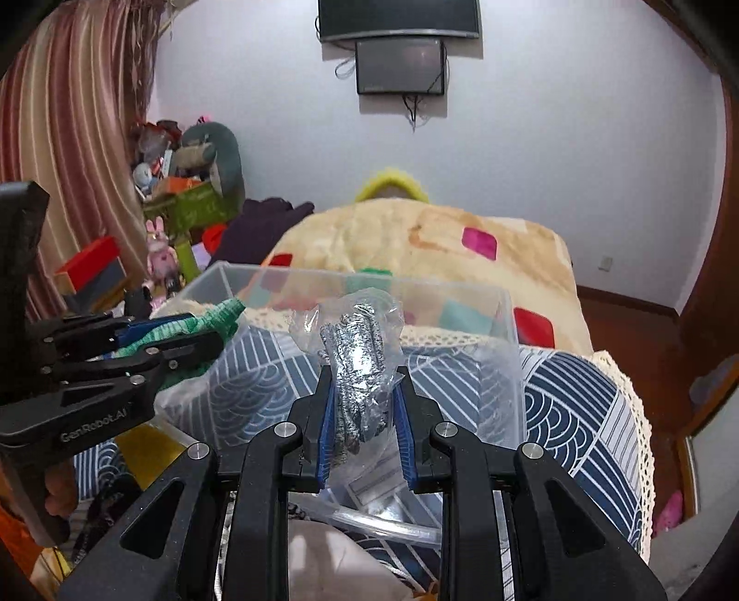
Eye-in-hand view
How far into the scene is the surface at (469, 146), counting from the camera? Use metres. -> around 1.116m
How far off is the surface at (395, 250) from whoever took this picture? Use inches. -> around 22.2in
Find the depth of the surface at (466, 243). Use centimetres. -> around 58.2cm
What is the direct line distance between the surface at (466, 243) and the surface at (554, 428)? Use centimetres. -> around 50.1cm
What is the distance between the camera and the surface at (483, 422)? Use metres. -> around 0.167m
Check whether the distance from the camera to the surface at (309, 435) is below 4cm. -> no
